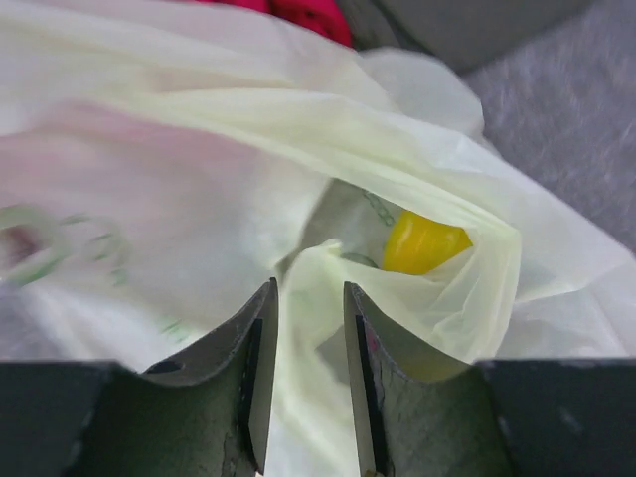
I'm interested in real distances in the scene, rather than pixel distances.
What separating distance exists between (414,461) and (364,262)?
9.74 inches

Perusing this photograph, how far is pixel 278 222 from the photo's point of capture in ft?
0.835

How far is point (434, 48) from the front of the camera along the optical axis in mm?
297

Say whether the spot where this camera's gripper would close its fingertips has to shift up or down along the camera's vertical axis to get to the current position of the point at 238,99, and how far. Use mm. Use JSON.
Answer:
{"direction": "up", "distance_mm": 80}

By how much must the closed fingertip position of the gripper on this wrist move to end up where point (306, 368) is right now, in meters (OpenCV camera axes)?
(-0.003, 0.046, 0.052)

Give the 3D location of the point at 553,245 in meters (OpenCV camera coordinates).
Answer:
(0.127, 0.003, 0.206)

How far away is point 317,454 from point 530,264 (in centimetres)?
15.2

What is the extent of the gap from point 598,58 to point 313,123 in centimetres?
29.1

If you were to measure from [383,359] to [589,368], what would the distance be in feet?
0.162

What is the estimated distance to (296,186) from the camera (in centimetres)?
25.0

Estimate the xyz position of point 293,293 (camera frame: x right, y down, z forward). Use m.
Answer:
(-0.013, 0.031, 0.224)

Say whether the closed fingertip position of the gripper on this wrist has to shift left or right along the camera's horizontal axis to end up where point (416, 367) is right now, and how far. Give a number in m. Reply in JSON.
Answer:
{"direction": "right", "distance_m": 0.021}

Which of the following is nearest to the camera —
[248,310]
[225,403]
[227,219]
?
[225,403]

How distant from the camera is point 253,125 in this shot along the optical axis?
0.176 meters

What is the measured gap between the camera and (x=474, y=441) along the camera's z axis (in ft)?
0.136

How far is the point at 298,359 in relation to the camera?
0.200m

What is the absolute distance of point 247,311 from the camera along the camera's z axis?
114 millimetres

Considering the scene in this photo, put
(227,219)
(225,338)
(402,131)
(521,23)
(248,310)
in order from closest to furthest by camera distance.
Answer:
(225,338), (248,310), (402,131), (227,219), (521,23)

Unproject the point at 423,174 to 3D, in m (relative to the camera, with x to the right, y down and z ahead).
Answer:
(0.052, -0.032, 0.189)

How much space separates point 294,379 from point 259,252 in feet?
0.304

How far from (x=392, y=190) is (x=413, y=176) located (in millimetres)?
14

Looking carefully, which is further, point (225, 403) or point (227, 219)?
point (227, 219)

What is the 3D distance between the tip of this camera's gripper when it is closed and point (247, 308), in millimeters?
36

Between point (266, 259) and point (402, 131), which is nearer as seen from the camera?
point (402, 131)

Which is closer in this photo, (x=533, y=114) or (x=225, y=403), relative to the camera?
(x=225, y=403)

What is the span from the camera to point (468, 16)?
11.62 inches

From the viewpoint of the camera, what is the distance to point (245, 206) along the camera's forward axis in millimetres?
254
